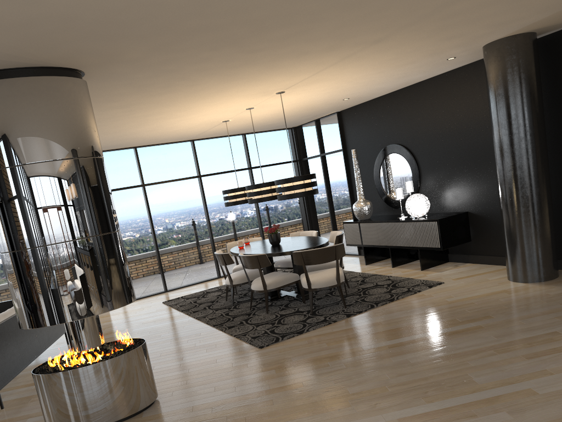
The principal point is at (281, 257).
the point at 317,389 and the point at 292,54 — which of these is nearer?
the point at 317,389

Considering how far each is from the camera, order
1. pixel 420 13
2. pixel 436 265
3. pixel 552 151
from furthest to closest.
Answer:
pixel 436 265, pixel 552 151, pixel 420 13

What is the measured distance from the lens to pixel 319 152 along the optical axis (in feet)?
32.1

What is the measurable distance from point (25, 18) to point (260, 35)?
165cm

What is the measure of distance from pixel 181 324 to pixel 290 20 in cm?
433

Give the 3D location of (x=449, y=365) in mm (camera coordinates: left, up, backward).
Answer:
(-1326, -852, -3820)

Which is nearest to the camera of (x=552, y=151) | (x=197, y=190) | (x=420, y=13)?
(x=420, y=13)

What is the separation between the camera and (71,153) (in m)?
3.58

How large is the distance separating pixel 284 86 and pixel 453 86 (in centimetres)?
256

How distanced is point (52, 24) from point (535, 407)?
3666mm

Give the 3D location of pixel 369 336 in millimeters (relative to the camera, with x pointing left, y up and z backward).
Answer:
(-873, -782, -4800)

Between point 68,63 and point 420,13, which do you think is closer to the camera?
point 68,63

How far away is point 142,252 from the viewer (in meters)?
8.98

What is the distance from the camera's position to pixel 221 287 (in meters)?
8.61

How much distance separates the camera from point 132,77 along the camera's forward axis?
164 inches

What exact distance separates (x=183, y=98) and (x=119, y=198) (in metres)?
3.89

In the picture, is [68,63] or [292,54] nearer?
[68,63]

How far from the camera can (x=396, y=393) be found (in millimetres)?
3511

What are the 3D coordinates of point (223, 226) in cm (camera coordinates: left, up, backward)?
(116, 62, -969)

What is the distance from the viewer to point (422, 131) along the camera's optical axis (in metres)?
7.35

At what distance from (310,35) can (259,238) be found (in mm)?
4599

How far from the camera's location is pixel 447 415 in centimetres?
310

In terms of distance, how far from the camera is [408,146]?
7.68 metres
